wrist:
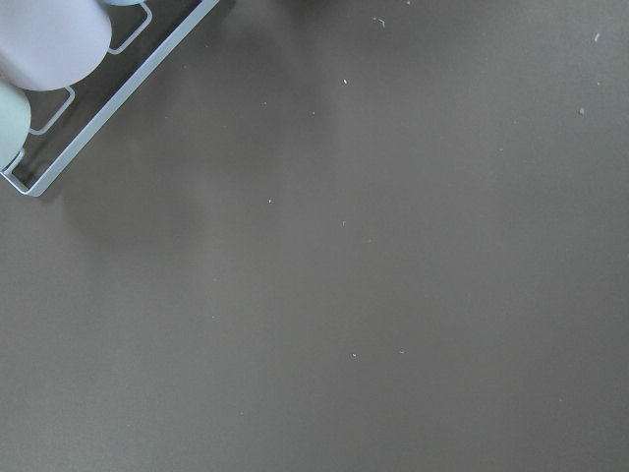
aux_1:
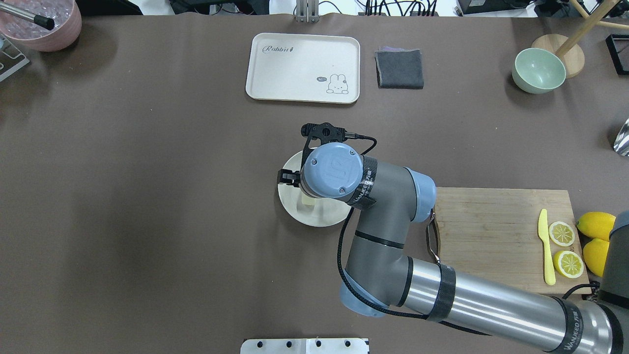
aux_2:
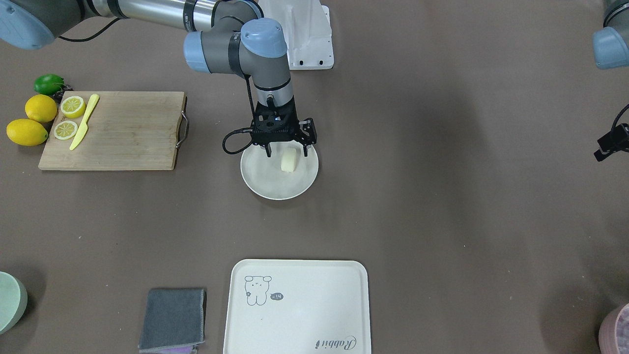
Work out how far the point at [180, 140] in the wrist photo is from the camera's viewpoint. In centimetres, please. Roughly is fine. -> Around 36 cm
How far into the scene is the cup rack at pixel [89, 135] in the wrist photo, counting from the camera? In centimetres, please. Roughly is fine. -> Around 37 cm
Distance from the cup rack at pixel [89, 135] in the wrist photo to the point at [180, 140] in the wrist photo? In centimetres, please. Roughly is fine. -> Around 7 cm
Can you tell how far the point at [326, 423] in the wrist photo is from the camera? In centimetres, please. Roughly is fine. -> Around 34 cm
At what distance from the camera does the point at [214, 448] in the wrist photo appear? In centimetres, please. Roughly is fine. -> Around 35 cm
